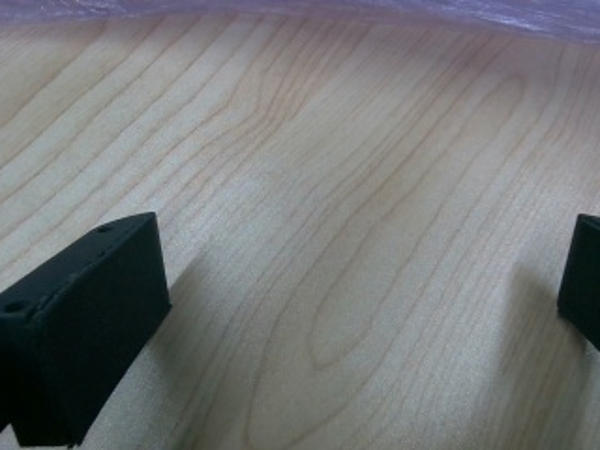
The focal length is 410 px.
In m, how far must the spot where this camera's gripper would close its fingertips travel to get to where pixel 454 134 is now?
0.041

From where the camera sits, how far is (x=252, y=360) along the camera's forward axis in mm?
91

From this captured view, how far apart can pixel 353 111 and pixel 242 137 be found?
3.3cm

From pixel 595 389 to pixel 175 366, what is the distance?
0.303 ft

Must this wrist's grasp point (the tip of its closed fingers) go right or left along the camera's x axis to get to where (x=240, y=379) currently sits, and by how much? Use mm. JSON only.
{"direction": "left", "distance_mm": 31}

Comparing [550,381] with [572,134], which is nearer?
[550,381]

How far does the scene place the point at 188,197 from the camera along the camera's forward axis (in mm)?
109

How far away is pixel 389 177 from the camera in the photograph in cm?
10.8

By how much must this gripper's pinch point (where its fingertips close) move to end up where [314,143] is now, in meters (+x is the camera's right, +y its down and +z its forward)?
(-0.015, -0.029, 0.002)

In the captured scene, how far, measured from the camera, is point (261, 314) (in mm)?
95

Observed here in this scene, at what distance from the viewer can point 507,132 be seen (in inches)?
4.40

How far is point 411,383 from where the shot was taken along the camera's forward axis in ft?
0.285

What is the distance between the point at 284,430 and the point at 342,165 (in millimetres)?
66

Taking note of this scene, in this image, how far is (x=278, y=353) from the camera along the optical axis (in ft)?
0.299

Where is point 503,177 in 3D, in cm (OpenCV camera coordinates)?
(5.5, -1.3, 10.6)

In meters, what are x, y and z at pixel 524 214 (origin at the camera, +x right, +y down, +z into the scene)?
(0.058, -0.003, 0.101)

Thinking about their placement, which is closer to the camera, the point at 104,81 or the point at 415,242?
the point at 415,242

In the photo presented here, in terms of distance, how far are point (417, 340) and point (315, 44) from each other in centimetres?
9.5

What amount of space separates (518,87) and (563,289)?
65mm

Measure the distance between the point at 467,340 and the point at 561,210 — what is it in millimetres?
44

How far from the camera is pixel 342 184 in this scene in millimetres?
108

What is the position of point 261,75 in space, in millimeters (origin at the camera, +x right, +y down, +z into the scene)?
(-11, -46, 125)

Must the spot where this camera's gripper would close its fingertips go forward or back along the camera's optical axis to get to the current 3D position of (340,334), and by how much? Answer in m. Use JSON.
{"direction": "back", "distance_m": 0.019}

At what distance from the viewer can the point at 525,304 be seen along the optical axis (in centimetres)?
9.2

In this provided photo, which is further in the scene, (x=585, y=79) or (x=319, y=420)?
(x=585, y=79)
